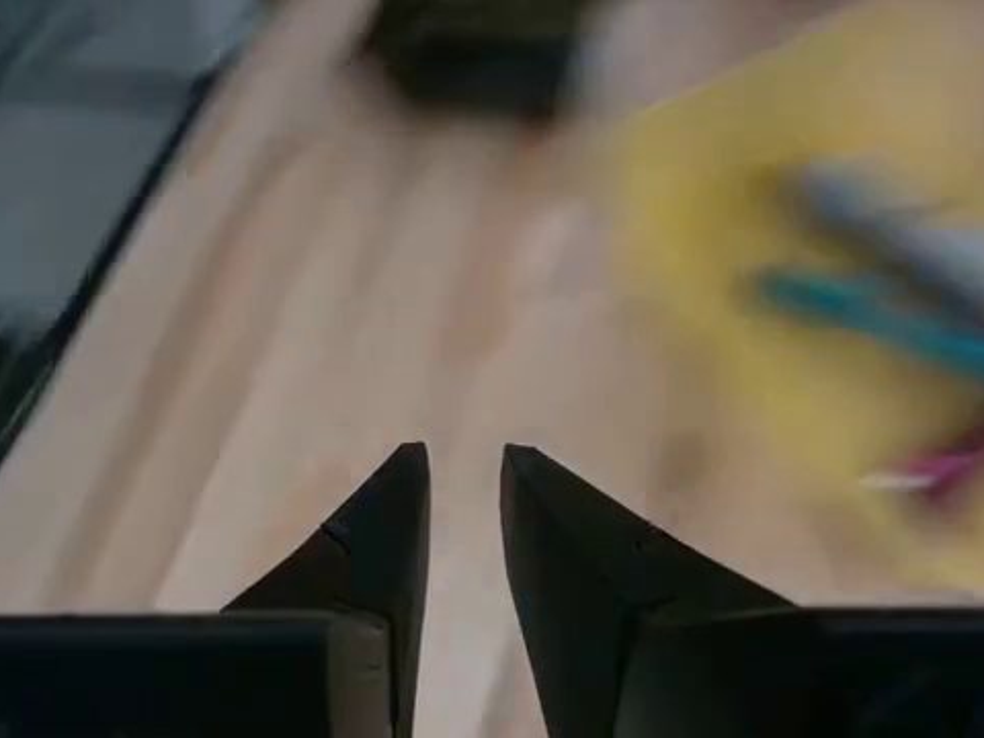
- To set a sponge in the opposite half of the image from the teal pen @ (909, 339), should the robot put it in the right or left half?
- left
- Suppose the image is cut in two down the middle and only the left piece is saved. Is the teal pen @ (909, 339) in the saved piece?
- no
- Zoomed in at the bottom of this image and scrolling up, which of the teal pen @ (909, 339) or the pink-purple stick @ (960, 462) comes into view first?
- the pink-purple stick
